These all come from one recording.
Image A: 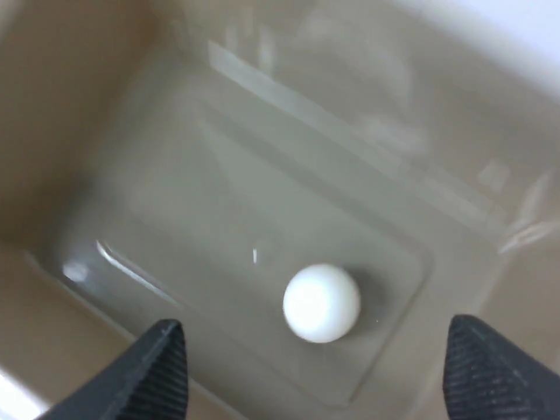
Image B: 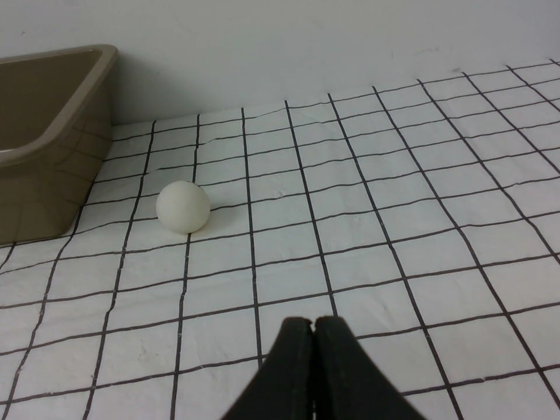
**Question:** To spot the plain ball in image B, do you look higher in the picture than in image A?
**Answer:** yes

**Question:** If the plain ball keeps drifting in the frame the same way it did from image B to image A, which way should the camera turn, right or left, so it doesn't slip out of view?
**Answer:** right

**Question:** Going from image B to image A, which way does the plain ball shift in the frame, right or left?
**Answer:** right

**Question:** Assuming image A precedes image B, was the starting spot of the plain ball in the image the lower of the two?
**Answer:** yes

